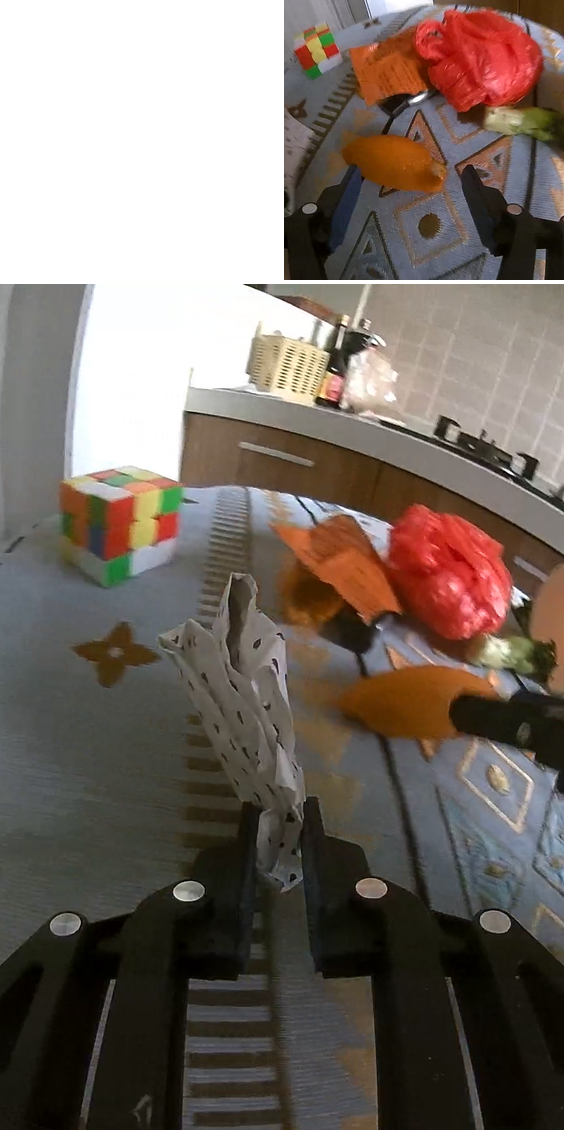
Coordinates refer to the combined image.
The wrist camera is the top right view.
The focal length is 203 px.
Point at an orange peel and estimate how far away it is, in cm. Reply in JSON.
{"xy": [394, 163], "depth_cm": 13.5}
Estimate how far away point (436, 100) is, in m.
0.197
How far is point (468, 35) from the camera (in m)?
0.142
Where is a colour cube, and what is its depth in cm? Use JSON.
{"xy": [316, 55], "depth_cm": 23.7}
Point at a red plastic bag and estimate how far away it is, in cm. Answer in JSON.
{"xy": [479, 61], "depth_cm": 13.7}
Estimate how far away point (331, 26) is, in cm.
85.5
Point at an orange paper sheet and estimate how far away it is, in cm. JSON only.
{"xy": [387, 71], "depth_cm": 18.1}
